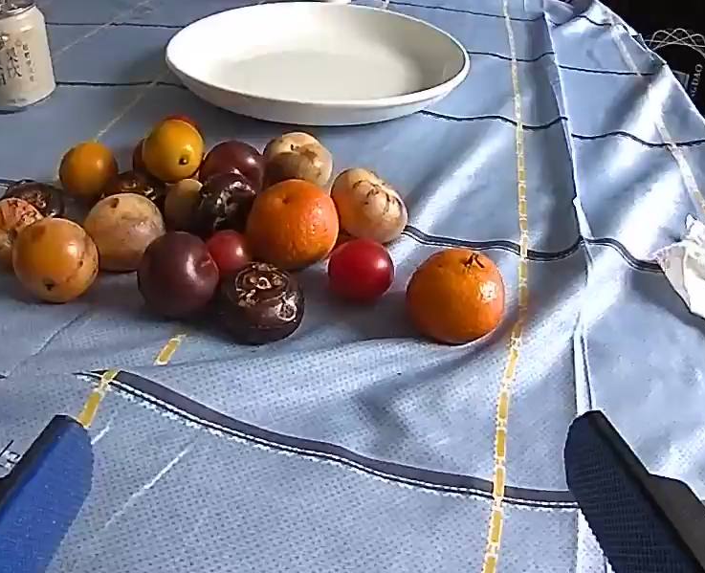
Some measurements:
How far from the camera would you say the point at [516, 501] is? 0.21 m.
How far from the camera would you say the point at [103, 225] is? 0.28 m.
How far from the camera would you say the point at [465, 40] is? 0.60 m.
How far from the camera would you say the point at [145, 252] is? 0.26 m.
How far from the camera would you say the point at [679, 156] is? 0.42 m.
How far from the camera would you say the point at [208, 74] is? 0.47 m.
